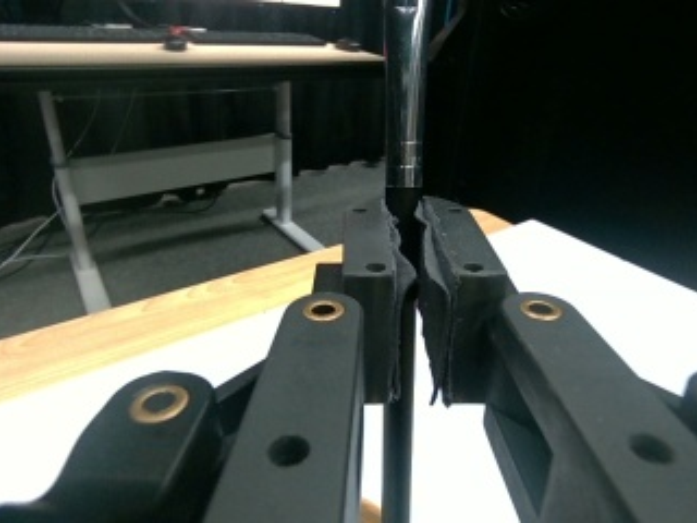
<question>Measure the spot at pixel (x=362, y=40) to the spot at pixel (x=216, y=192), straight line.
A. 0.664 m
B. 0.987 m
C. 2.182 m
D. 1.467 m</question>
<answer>B</answer>
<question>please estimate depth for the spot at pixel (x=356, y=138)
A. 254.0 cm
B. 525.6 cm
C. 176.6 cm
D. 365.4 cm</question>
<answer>A</answer>
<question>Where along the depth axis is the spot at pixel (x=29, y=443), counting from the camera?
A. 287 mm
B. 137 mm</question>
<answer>A</answer>
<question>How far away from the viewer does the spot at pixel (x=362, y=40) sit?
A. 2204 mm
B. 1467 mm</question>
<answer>A</answer>
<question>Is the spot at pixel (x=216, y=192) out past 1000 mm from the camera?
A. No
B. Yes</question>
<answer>B</answer>
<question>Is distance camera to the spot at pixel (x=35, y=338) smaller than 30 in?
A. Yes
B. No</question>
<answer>A</answer>
